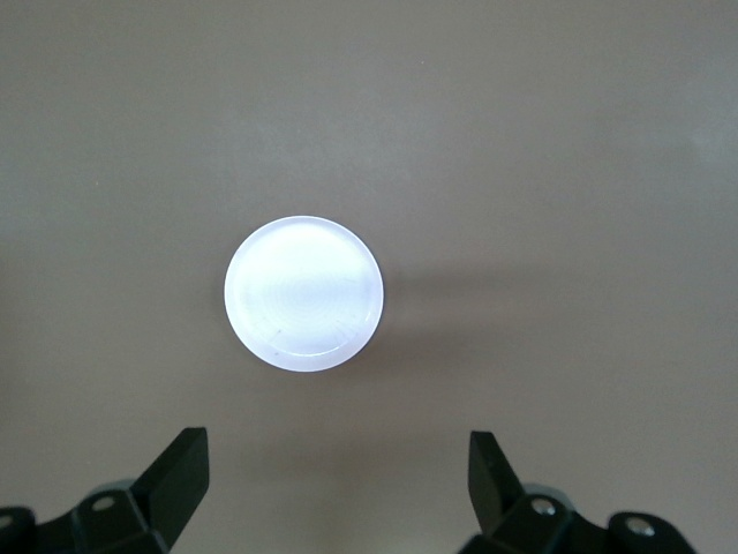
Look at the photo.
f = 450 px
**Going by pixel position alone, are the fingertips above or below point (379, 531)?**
Above

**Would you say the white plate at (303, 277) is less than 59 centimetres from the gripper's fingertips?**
Yep

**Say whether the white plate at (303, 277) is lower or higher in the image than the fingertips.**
Higher

